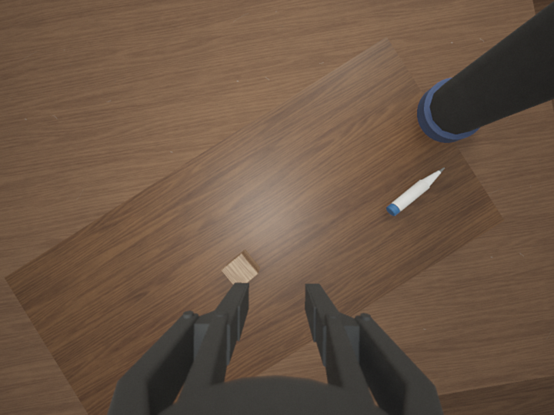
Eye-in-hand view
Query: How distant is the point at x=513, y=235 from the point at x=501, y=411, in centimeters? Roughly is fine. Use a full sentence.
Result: The distance of the point at x=501, y=411 from the point at x=513, y=235 is about 127 centimetres.
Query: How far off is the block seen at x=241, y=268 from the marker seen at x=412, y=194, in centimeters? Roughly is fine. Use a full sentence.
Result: The Euclidean distance from the marker seen at x=412, y=194 to the block seen at x=241, y=268 measures 26 centimetres.
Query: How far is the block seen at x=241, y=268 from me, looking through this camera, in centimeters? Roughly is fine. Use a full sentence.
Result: The block seen at x=241, y=268 appears at a camera distance of 31 centimetres.
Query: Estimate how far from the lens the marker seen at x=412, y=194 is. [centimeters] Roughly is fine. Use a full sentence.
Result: From where the picture was taken, the marker seen at x=412, y=194 is about 33 centimetres away.
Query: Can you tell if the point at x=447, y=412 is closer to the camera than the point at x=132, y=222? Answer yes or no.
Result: No.
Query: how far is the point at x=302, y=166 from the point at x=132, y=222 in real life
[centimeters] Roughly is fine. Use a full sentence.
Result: In the real scene, the point at x=132, y=222 and the point at x=302, y=166 are separated by 27 centimetres, point to point.
